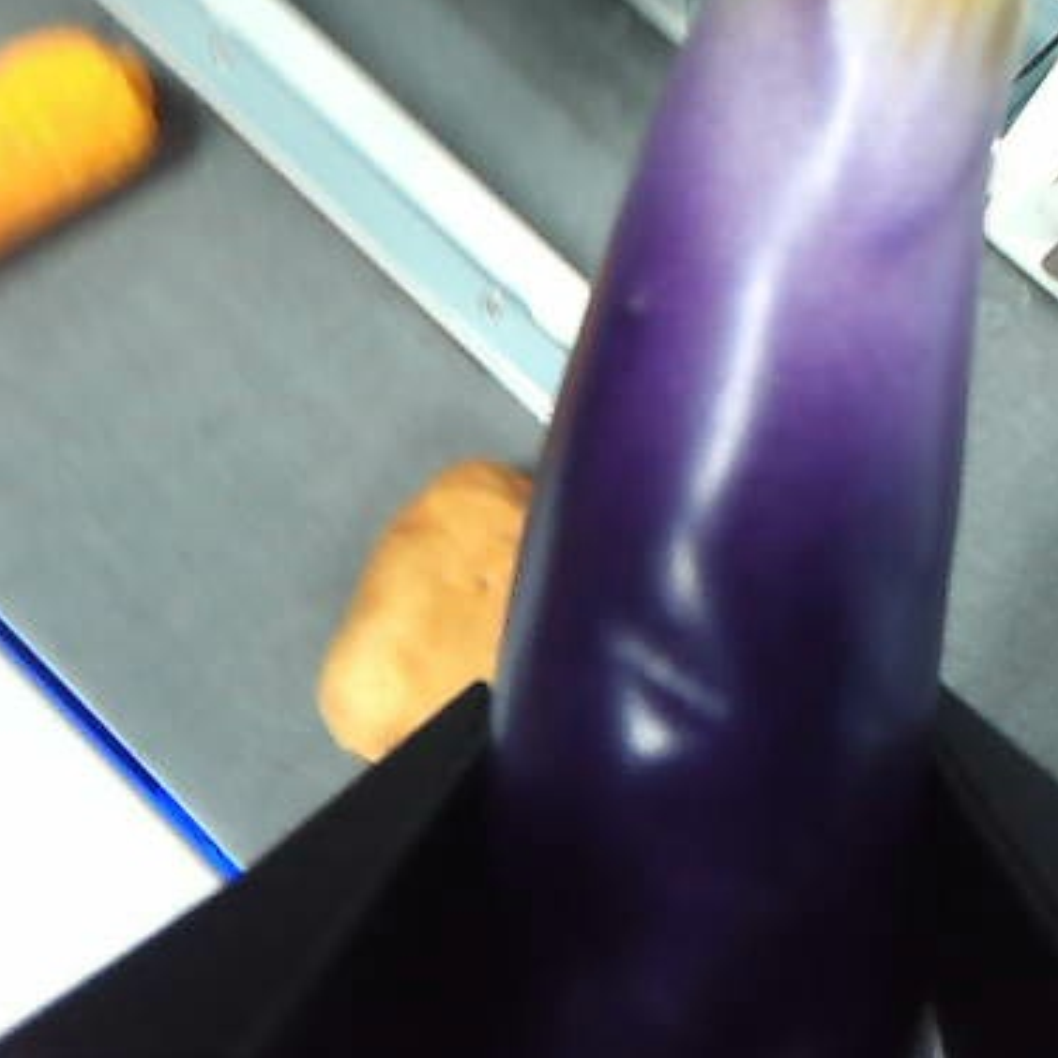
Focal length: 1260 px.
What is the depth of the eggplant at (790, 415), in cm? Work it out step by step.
Physical span ≈ 3.2 cm
Endpoints: (561, 391), (964, 434)
Apparent span = √((964 - 561)² + (434 - 391)²) = 405 px
Distance = focal length · physical span / apparent span = 1260 · 3.2 / 405 = 10.0 cm
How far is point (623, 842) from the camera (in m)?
0.088
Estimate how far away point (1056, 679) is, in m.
0.417
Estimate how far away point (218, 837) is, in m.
0.366
